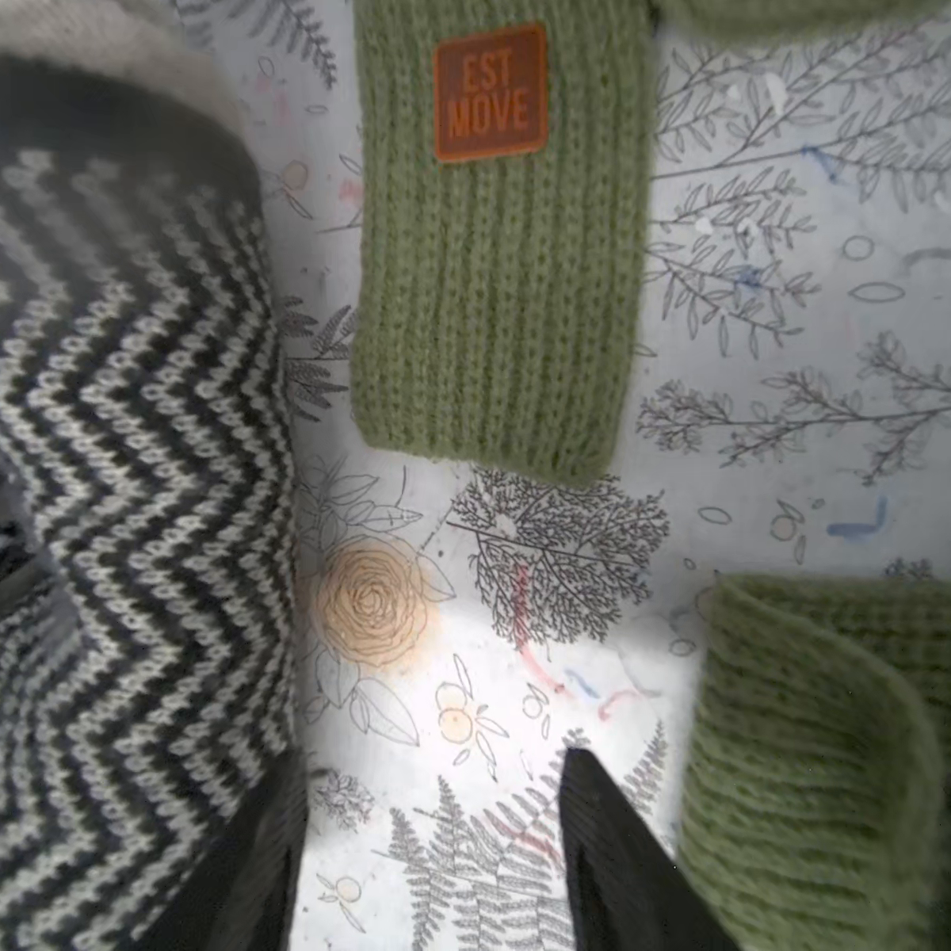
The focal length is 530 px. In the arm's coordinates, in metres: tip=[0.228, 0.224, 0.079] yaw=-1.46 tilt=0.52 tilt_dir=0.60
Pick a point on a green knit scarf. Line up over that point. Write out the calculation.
Green knit scarf: pixel (502, 289)
Going straight down, the gripper lands at: (494, 652)
Gap right in the image: about 0.003 m
Gap up in the image: about 0.100 m
Image right, in the arm's axes = (cos(yaw), sin(yaw)) = (cos(-1.46), sin(-1.46)) = (0.111, -0.994)
Image up, in the arm's axes = (-sin(yaw), cos(yaw)) = (0.994, 0.111)
Move = gap right * image right + gap up * image up = 0.003 * (0.111, -0.994) + 0.100 * (0.994, 0.111) = (0.100, 0.008) m
New position = tip + move = (0.228, 0.224) + (0.100, 0.008) = (0.328, 0.232) m
Length of the move = sqrt(0.100^2 + 0.008^2) = 0.100 m
Lined up before the move (within 0.02 m)? 0.100 >= 0.02, so no
